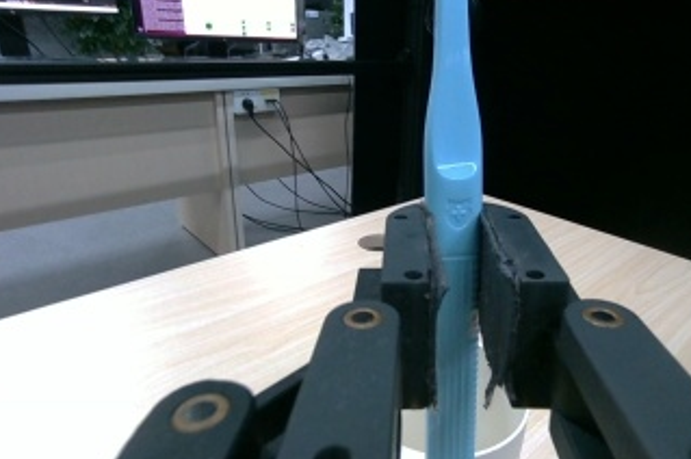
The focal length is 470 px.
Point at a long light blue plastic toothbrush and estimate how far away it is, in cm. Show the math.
Position in the image: (451, 152)
Opposite edges: (429, 210), (479, 210)
Apparent size = 479 - 429 = 50 px
Physical size: about 1.0 cm
Distance from the camera = focal length * physical size / apparent size = 470 * 1.0 / 50 = 9.4 cm
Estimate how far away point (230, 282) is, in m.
0.456
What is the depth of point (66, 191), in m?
1.260
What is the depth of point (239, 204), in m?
1.568
